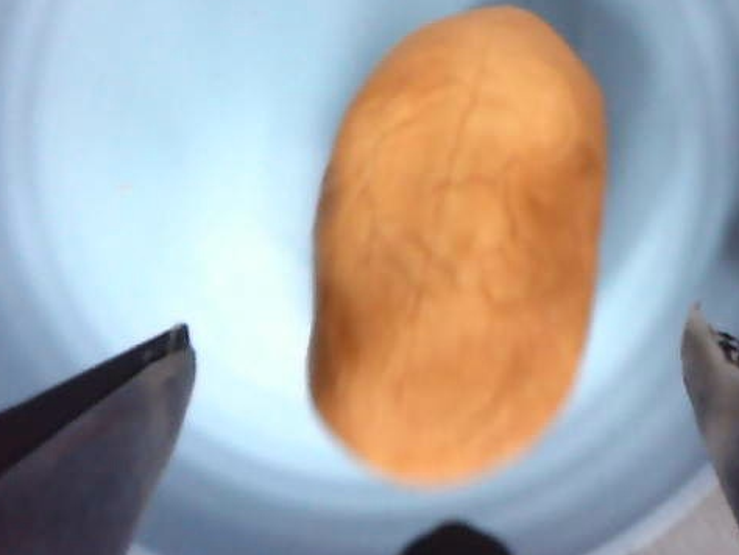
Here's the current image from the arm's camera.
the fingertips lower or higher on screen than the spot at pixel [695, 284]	Lower.
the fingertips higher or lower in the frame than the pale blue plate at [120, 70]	Lower.
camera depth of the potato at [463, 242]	0.109 m.
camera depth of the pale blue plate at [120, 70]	0.162 m.
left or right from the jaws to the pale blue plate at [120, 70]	Left.
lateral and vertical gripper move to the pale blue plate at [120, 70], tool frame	Left 0.075 m; up 0.043 m.
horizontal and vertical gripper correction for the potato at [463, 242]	Right 0.002 m; up 0.028 m.
